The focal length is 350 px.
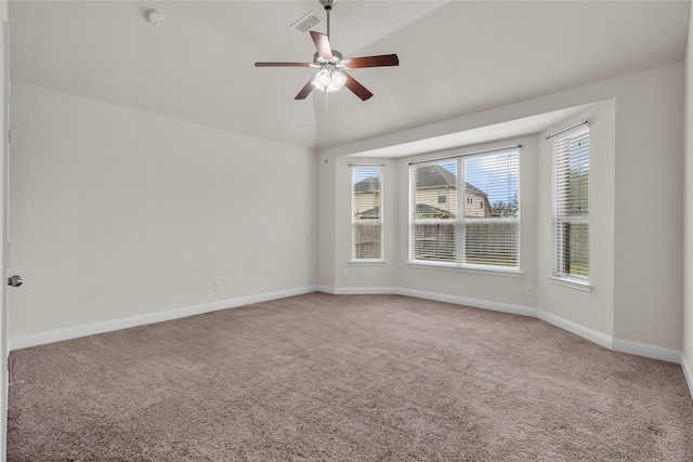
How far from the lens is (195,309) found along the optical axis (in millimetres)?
4723

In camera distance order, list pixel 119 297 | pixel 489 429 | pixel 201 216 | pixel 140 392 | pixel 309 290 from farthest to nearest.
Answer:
pixel 309 290
pixel 201 216
pixel 119 297
pixel 140 392
pixel 489 429

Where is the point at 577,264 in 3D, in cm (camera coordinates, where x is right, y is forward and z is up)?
(263, 397, -38)

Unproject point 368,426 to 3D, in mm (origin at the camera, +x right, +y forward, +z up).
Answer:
(132, 2072, -1164)

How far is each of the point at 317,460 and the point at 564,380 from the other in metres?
2.07

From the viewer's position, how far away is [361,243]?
6.23m

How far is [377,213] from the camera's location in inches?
245

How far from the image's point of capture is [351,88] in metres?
3.35

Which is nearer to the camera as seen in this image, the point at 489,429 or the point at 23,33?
the point at 489,429

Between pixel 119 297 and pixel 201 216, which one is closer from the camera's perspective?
pixel 119 297

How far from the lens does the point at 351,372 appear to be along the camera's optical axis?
2.85 metres

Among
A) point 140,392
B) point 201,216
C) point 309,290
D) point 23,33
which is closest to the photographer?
point 140,392

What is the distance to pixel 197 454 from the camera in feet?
5.97

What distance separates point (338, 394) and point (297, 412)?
0.36 m

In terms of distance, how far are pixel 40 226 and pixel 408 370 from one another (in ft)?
12.6

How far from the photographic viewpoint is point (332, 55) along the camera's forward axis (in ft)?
9.36

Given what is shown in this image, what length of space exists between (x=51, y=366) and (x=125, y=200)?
1871mm

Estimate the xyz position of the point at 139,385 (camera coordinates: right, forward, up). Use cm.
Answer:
(-156, 263, -117)

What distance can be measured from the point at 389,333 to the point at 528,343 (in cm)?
143

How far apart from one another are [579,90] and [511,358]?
9.05 ft

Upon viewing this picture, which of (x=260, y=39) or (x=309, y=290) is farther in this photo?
(x=309, y=290)

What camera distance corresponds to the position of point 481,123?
14.2ft

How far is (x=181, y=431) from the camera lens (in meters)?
2.04
